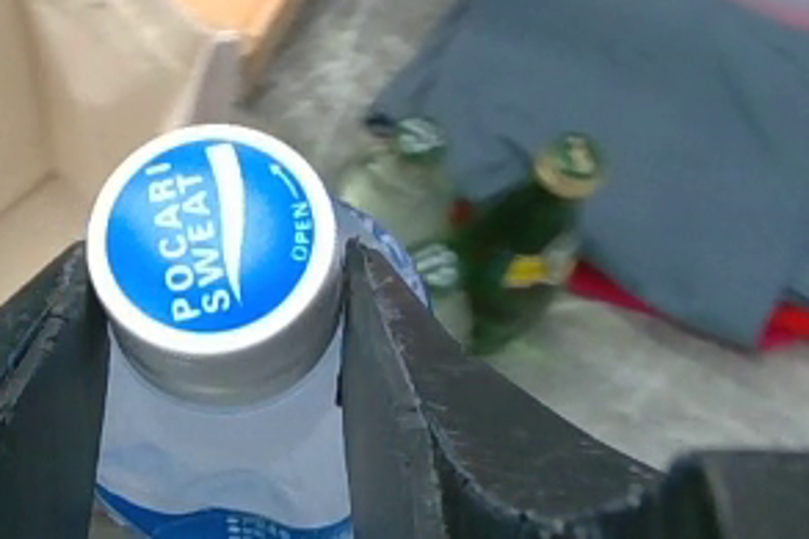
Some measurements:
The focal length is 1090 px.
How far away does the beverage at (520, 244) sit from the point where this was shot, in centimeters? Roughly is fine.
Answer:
53 cm
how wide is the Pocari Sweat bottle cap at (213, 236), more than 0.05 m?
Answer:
No
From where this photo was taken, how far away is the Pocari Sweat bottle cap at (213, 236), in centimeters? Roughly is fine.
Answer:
13 cm
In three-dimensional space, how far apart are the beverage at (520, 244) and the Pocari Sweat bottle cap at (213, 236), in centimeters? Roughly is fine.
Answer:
43 cm
